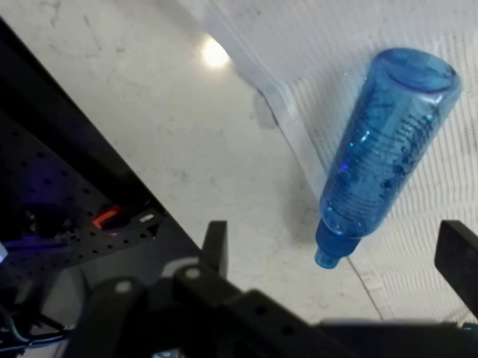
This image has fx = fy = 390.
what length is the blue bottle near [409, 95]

around 95 mm

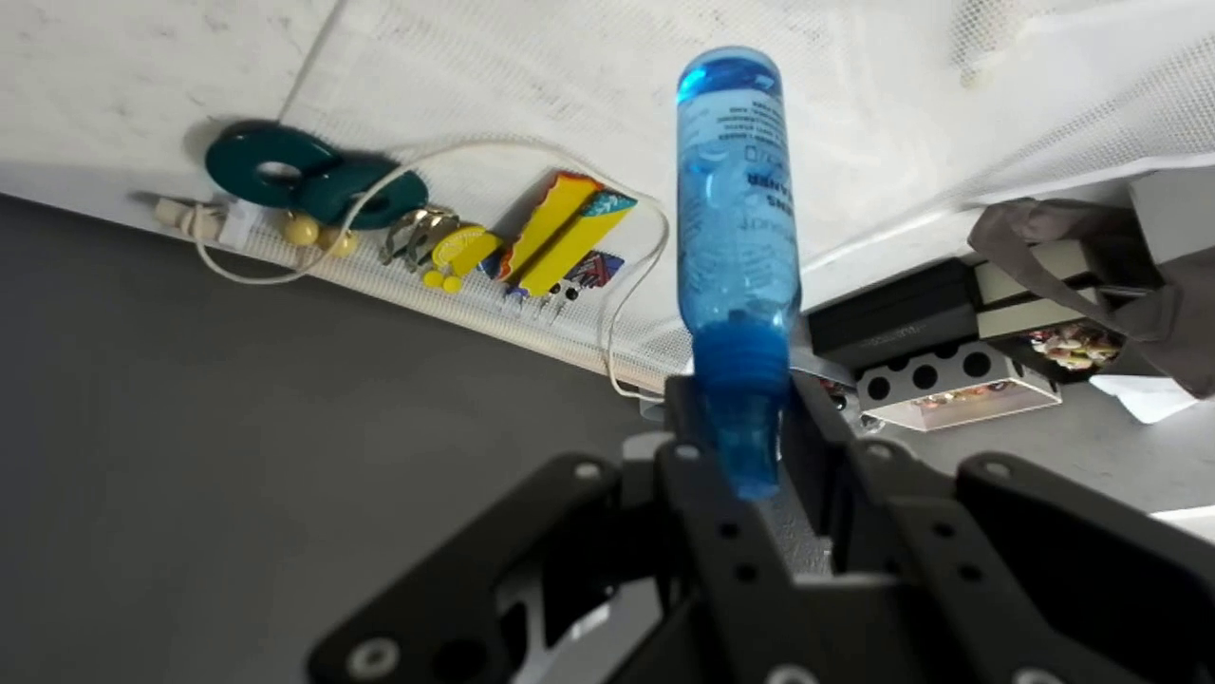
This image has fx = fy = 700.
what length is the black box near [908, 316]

around 109 mm

